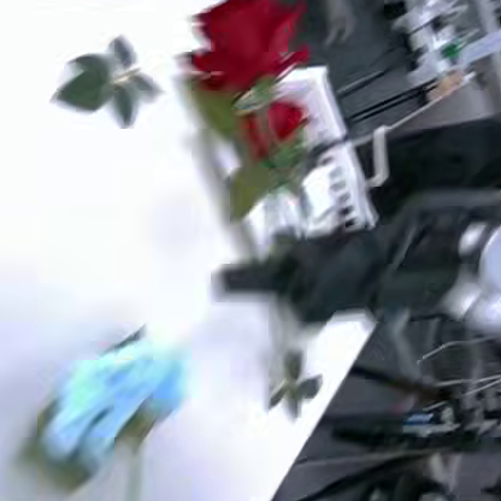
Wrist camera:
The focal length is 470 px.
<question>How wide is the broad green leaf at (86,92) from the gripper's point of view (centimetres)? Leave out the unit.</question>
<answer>4.8</answer>
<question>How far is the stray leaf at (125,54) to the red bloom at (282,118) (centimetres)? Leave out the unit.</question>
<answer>25.4</answer>
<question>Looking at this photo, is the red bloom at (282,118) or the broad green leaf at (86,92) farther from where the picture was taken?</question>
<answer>red bloom</answer>
